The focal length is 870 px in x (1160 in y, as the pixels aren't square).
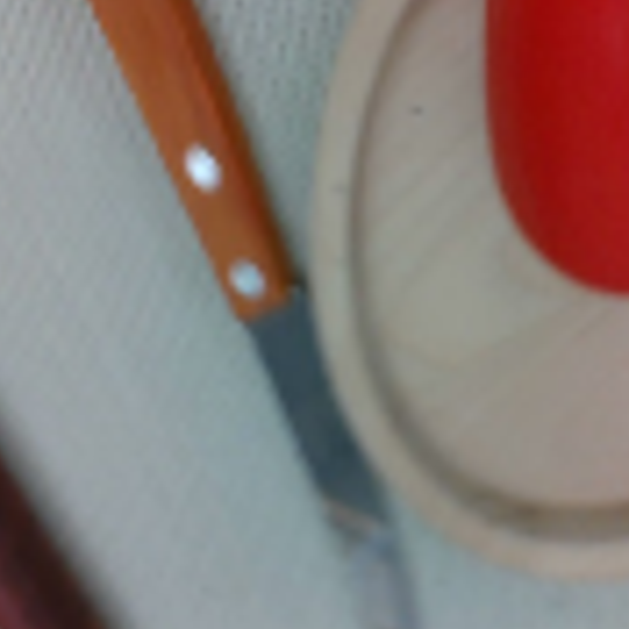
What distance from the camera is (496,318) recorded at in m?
0.193

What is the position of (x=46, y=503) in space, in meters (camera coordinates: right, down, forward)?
(-0.067, 0.036, 0.224)

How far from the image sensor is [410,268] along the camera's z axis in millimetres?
188

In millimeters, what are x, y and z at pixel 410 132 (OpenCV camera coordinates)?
(20, -28, 177)

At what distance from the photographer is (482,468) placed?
0.678 feet

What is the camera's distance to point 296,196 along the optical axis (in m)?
0.188

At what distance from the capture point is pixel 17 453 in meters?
0.218

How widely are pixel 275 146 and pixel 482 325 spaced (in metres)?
0.055

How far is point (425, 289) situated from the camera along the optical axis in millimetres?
190

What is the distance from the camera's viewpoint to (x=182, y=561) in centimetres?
23.0

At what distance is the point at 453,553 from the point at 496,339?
0.187ft

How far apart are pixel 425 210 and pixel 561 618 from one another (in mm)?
109

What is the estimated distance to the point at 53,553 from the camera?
0.228 meters

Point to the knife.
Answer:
[160,75]

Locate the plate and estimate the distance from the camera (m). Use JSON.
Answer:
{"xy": [446, 382], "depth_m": 0.199}

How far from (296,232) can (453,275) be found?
0.035m
